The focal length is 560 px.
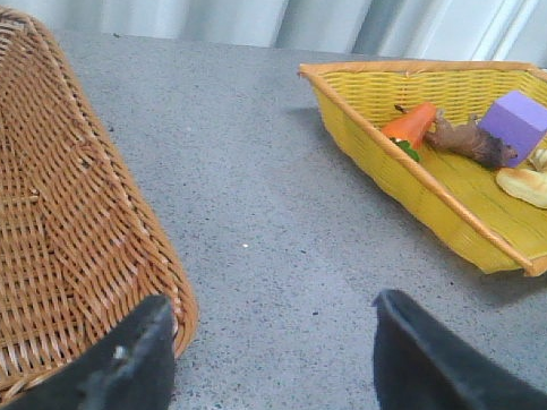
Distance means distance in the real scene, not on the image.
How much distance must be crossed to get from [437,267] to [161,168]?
0.24m

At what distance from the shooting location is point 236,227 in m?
0.42

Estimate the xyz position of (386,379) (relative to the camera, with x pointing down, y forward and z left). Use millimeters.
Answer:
(33, 106, -21)

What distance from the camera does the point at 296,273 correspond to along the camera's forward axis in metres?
0.40

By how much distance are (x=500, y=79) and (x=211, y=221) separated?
17.91 inches

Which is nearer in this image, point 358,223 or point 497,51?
point 358,223

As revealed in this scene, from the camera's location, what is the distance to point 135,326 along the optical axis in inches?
3.61

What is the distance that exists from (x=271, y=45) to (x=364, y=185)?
0.30 m

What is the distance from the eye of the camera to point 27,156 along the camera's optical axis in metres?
0.37

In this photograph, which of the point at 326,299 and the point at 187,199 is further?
the point at 187,199

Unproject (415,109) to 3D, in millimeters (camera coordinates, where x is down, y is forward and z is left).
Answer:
(-102, 596, -151)

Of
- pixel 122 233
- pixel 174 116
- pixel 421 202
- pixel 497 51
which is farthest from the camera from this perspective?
pixel 497 51

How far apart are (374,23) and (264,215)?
1.478 feet

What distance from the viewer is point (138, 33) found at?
646 millimetres

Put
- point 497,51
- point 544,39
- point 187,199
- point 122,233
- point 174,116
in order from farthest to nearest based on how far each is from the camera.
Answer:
point 544,39 > point 497,51 > point 174,116 > point 187,199 > point 122,233

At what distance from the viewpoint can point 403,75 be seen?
1.911 ft

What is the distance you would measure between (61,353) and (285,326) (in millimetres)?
137

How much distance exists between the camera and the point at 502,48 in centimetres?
87.7

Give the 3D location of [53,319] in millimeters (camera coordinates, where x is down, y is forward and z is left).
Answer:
(60, 294, 115)

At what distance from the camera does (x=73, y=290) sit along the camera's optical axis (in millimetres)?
310

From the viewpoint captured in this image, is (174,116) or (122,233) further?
(174,116)

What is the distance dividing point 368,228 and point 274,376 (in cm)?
18.0

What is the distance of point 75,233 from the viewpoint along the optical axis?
12.71 inches
